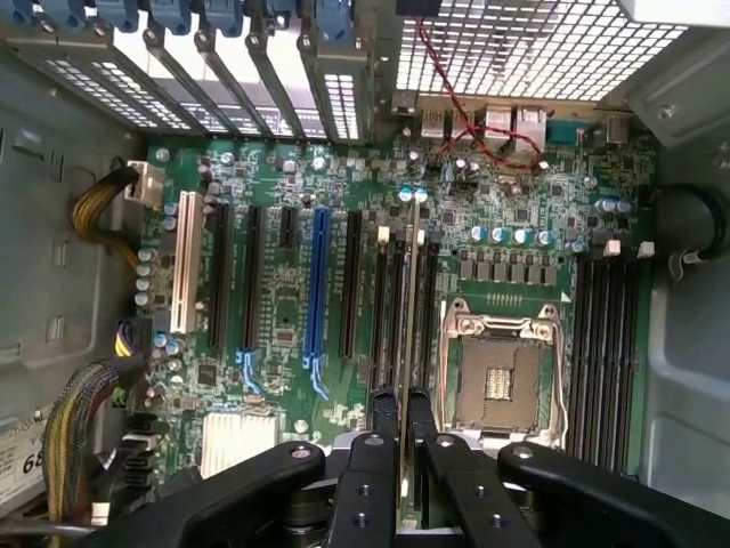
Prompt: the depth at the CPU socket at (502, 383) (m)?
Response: about 0.276 metres

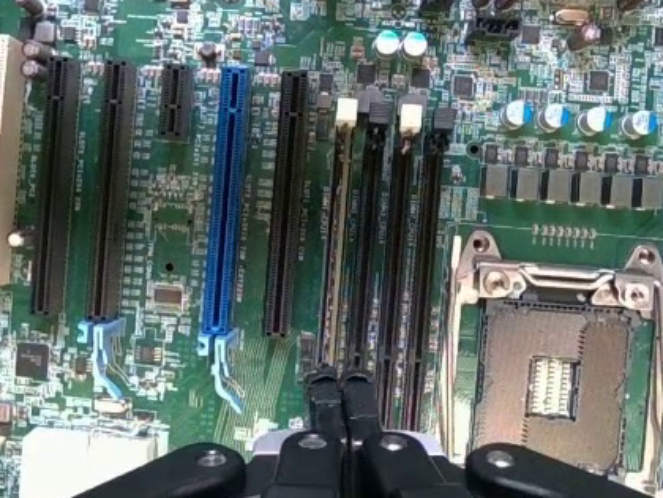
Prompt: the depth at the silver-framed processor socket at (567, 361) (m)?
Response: about 0.218 metres

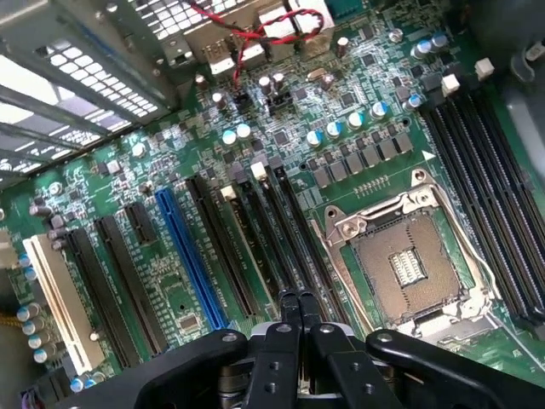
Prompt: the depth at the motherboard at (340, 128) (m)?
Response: about 0.191 metres

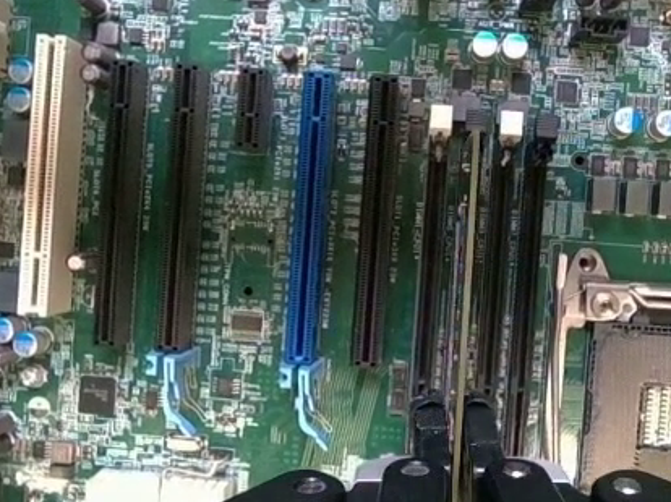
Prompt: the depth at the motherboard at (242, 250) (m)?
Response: about 0.209 metres

